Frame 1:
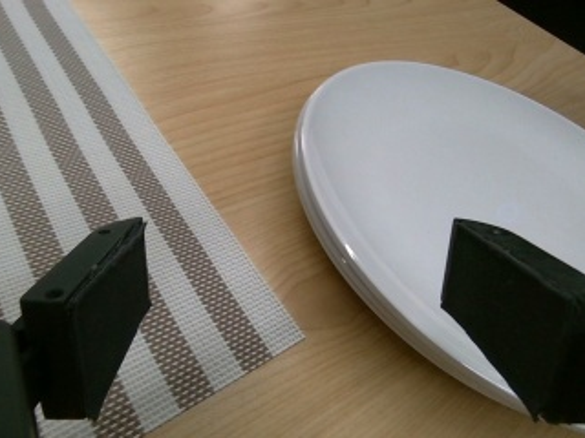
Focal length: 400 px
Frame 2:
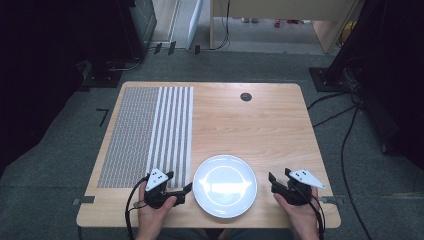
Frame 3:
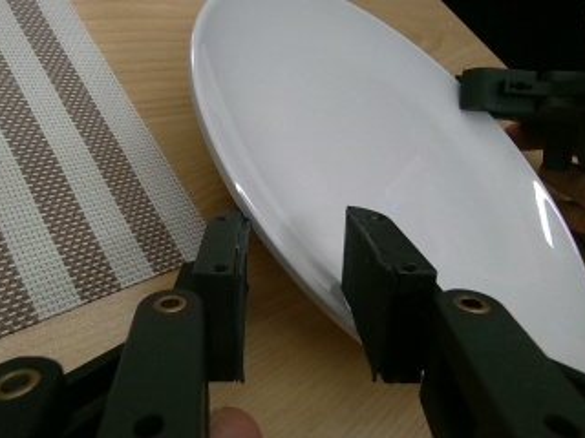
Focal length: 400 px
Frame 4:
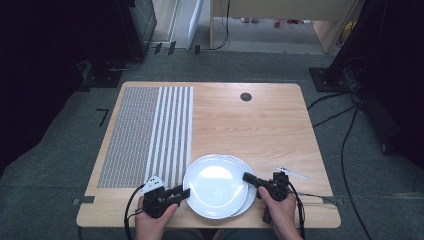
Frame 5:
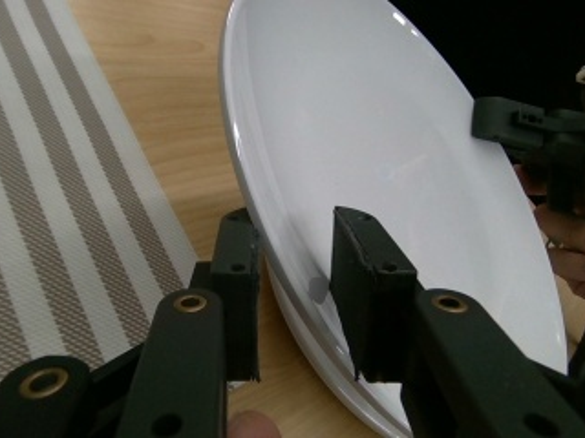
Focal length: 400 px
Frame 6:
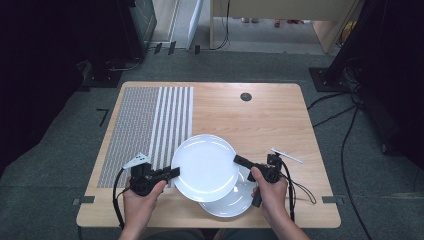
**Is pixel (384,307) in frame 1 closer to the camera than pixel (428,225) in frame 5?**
yes

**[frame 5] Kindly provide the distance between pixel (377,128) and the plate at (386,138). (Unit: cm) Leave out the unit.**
0.7

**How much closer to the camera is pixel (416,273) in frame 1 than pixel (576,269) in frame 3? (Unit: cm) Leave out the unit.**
3.7

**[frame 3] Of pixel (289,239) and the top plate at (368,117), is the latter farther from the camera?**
yes

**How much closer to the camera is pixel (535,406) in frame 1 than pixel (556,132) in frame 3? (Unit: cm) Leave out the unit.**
18.3

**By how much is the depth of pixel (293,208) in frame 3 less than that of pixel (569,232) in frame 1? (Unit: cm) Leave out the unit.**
7.5

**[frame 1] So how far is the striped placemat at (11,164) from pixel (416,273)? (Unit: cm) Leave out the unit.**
17.0

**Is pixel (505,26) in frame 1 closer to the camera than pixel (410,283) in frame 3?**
no

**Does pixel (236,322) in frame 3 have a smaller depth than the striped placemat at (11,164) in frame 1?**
yes

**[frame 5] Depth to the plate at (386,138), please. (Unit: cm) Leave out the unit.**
20.4

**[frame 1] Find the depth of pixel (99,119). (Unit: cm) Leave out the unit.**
17.9

